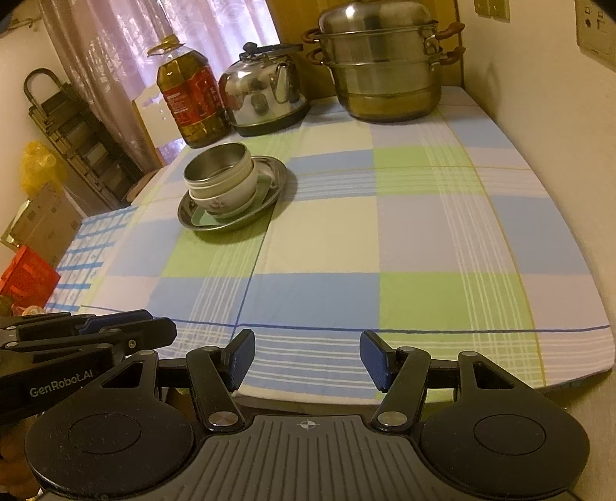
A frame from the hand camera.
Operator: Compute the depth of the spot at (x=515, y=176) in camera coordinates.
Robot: 14.7in
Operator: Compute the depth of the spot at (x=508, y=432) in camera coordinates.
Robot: 1.7in
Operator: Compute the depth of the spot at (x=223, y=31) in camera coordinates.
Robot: 47.8in
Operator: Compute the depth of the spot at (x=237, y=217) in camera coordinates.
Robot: 18.7in
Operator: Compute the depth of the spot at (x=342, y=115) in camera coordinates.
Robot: 25.6in
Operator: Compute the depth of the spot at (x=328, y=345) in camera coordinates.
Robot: 11.7in
